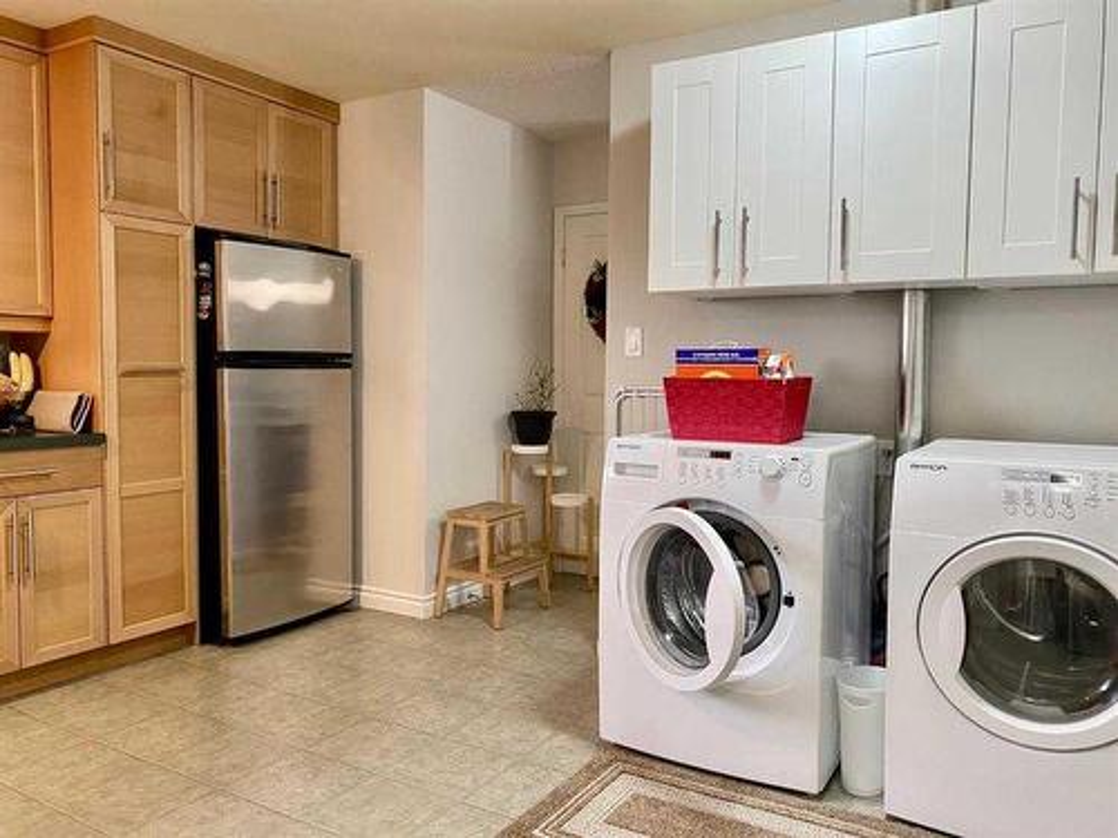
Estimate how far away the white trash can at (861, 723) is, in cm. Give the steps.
Edge pixels: (861, 665), (861, 798)
Real size ≈ 35.1 cm
Apparent size = 798 - 665 = 133 px
Focal length ≈ 860 px
Depth = focal length · real size / apparent size = 860 · 35.1 / 133 = 227.0 cm
